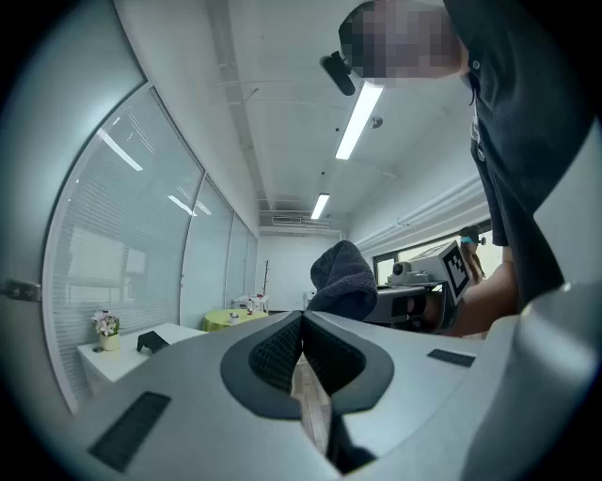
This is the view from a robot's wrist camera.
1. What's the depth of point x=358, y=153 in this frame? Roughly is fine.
Point x=358, y=153 sits about 217 centimetres away.
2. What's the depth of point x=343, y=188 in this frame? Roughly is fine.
Point x=343, y=188 sits about 314 centimetres away.
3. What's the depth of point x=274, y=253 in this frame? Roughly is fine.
Point x=274, y=253 sits about 429 centimetres away.
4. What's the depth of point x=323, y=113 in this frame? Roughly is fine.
Point x=323, y=113 sits about 165 centimetres away.
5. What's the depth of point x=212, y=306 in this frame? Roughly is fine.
Point x=212, y=306 sits about 160 centimetres away.
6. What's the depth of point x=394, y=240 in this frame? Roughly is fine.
Point x=394, y=240 sits about 270 centimetres away.
